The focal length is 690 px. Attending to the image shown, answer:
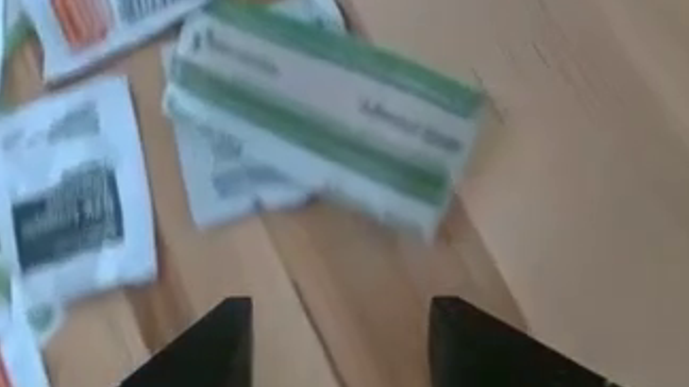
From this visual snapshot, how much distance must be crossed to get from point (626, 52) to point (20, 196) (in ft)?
0.52

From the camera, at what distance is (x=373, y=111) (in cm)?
16.0

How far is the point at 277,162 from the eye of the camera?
0.17m

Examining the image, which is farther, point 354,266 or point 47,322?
point 47,322

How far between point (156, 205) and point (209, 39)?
46 mm

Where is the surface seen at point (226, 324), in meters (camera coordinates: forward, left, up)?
(0.092, 0.016, -0.018)

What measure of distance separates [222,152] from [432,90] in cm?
5.4

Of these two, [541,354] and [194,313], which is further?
[194,313]

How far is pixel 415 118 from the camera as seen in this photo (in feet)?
0.51

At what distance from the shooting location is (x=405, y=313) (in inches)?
6.15

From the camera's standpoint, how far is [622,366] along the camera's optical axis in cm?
14.2

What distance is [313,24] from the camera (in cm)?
16.8

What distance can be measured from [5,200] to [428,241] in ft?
0.40

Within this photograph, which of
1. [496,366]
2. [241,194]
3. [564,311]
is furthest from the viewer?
[241,194]

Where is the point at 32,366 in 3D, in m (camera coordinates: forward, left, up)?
(0.186, 0.088, -0.049)

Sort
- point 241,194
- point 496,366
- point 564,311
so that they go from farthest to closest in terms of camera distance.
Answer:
point 241,194 > point 564,311 > point 496,366

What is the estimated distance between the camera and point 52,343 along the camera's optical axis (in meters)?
0.18

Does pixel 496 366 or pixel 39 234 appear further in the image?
pixel 39 234

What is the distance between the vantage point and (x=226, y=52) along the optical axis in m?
0.17

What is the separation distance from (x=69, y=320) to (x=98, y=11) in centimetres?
8.7

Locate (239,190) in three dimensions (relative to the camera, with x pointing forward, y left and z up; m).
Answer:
(0.170, 0.026, 0.001)

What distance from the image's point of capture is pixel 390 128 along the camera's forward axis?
158mm

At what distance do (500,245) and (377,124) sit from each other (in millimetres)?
38
